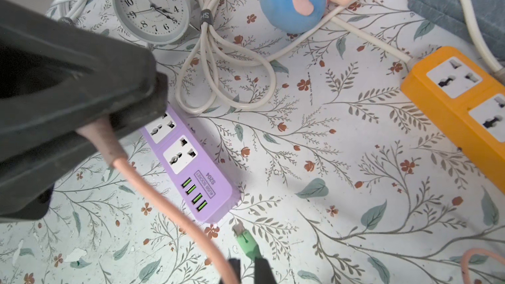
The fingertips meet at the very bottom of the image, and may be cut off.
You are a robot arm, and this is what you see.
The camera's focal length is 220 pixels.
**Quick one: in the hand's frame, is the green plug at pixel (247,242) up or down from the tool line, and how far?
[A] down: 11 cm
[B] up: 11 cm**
[A] down: 11 cm

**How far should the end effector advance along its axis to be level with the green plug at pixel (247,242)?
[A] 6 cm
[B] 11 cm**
[B] 11 cm

